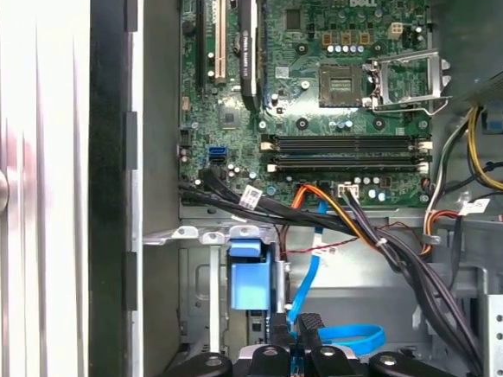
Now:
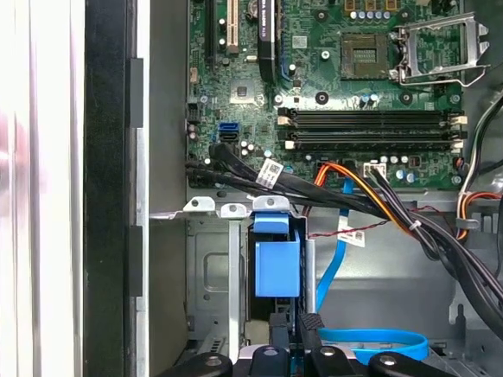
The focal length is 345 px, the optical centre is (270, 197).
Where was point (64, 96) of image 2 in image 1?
[68, 120]
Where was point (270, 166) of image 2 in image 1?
[250, 192]
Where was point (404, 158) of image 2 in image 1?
[375, 179]
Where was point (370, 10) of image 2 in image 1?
[345, 44]
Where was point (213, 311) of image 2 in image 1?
[204, 317]
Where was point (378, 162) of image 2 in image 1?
[351, 183]
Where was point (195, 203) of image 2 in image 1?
[182, 231]
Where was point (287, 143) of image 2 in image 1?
[269, 166]
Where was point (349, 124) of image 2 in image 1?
[326, 148]
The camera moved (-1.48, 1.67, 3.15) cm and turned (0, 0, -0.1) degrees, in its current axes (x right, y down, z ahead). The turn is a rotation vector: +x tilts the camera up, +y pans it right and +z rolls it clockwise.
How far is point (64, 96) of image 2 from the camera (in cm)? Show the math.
In image 1: (68, 120)
Lens distortion: small
Corrected for the turn = (68, 120) rotated by (0, 0, 0.1) degrees = (68, 120)
Shift in y = 120 - 96 = 24 px
Pixels from centre = 120 - 197 = -77 px
Depth = (focal length * move down - pixels from centre * move ahead) / shift = (345 * 1.67 - (-77) * 3.15) / 24 = (576.15 - (-242.55)) / 24 = 818.7 / 24 = 34.1 cm
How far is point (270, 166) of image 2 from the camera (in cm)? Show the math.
In image 1: (250, 192)
Lens distortion: small
Corrected for the turn = (250, 192) rotated by (0, 0, 0.1) degrees = (250, 192)
Shift in y = 192 - 166 = 26 px
Pixels from centre = 192 - 197 = -5 px
Depth = (focal length * move down - pixels from centre * move ahead) / shift = (345 * 1.67 - (-5) * 3.15) / 26 = (576.15 - (-15.75)) / 26 = 591.9 / 26 = 22.8 cm
